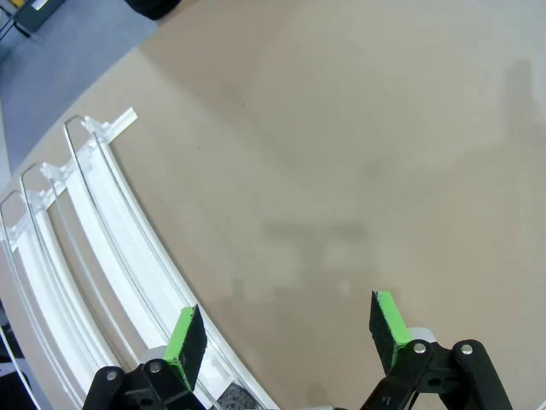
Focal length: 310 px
Input: Work out which of the spot at pixel <226, 54> and the spot at pixel <345, 243> is closer to the camera.
Output: The spot at pixel <345, 243>.
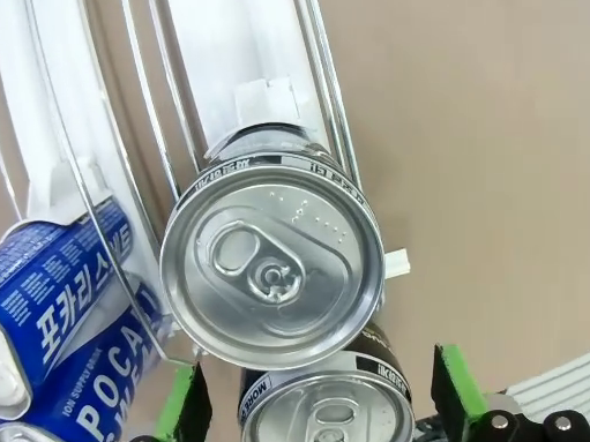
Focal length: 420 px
Input: Work out which of the spot at pixel <455, 281> and the spot at pixel <418, 31> is closer to the camera.
Output: The spot at pixel <418, 31>.
